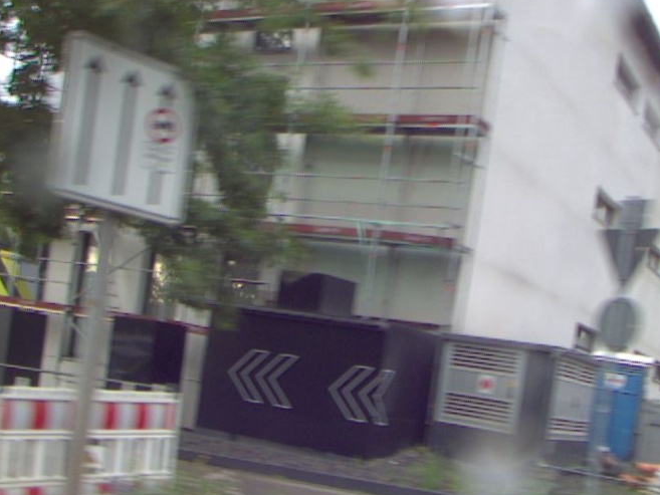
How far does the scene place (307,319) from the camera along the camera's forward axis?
16209 mm

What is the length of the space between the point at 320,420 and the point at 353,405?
28.3 inches

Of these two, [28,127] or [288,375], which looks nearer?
[28,127]

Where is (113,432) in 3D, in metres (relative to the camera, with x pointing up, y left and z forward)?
(-1.64, 2.01, 9.08)

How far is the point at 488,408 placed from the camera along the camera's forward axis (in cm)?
1636

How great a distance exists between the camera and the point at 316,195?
19.7 m

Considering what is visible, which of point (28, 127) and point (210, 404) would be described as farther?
point (210, 404)

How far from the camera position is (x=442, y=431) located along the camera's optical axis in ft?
54.7

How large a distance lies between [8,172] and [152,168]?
4.19m

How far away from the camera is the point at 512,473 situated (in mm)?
15932

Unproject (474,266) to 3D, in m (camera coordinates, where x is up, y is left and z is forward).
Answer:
(-0.35, -2.68, 18.51)

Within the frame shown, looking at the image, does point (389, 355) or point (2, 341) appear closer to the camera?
point (389, 355)

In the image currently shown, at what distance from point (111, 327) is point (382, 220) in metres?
6.92

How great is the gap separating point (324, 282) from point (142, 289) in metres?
6.89

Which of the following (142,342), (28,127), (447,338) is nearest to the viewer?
(28,127)

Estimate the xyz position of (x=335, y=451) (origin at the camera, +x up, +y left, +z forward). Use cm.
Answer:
(-316, -8, 1580)

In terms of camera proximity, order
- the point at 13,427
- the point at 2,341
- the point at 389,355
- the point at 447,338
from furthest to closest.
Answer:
the point at 2,341
the point at 447,338
the point at 389,355
the point at 13,427

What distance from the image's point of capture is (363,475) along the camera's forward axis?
1381cm

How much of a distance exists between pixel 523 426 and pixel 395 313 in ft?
11.7

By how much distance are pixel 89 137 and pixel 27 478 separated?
350 centimetres

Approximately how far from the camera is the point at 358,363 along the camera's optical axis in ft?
52.3

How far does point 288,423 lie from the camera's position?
1636 cm

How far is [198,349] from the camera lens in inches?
820
